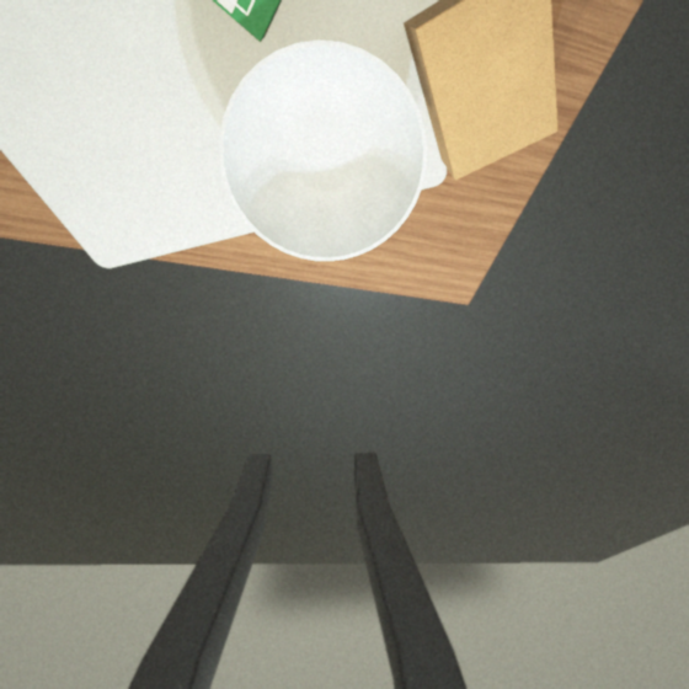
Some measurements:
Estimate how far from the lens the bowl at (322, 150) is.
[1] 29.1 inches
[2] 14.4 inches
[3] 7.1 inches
[2]
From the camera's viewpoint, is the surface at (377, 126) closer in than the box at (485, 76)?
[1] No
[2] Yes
[1]
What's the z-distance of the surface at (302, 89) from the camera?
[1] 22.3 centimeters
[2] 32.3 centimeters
[2]
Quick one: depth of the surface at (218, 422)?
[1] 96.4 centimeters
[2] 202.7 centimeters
[2]
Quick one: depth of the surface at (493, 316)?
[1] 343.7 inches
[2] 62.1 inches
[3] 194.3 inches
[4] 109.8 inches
[2]
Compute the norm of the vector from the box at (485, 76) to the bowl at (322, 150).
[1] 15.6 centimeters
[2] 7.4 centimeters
[1]
